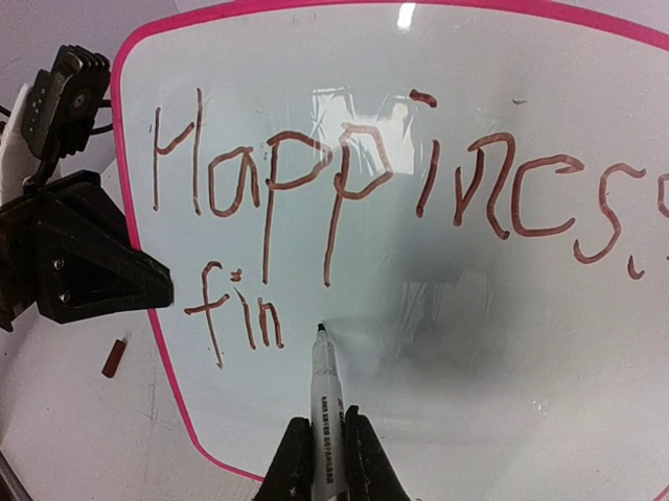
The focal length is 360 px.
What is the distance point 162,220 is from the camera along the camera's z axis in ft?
0.496

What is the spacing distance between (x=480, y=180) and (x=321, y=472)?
95 millimetres

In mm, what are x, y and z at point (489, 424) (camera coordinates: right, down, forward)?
(76, 81, 144)

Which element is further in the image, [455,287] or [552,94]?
[455,287]

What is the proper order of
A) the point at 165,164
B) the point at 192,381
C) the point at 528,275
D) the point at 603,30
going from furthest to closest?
the point at 192,381 > the point at 165,164 > the point at 528,275 > the point at 603,30

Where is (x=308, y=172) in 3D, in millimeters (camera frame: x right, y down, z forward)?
(-6, -28, 123)

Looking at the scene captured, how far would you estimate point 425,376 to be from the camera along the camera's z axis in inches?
5.64

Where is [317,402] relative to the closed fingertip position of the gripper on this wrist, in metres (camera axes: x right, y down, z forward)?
(-0.005, -0.009, 0.002)

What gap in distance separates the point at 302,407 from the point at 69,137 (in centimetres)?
18.1

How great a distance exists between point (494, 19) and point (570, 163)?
51mm

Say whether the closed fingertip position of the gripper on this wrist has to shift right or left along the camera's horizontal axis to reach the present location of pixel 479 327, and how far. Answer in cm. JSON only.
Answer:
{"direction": "right", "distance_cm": 5.6}

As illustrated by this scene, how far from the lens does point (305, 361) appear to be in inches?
6.26

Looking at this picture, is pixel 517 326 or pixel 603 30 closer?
pixel 603 30

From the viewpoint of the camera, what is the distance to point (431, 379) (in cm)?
14.3

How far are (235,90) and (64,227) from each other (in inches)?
4.23

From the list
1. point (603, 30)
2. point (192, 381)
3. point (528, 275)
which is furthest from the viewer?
point (192, 381)

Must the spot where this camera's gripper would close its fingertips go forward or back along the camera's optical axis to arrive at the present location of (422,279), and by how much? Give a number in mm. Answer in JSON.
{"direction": "forward", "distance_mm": 33}

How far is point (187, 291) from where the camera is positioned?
16.4 centimetres

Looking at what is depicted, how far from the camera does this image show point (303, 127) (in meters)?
0.117

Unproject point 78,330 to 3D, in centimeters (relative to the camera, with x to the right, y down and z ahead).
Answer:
(-29.8, 9.4, 35.6)

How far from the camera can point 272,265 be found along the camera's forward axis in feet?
0.470

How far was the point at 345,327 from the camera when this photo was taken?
14.5cm

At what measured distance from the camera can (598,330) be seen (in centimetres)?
11.2

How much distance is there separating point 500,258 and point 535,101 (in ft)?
0.178

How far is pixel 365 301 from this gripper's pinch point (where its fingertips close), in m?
0.056

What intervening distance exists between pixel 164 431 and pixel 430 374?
0.258 m
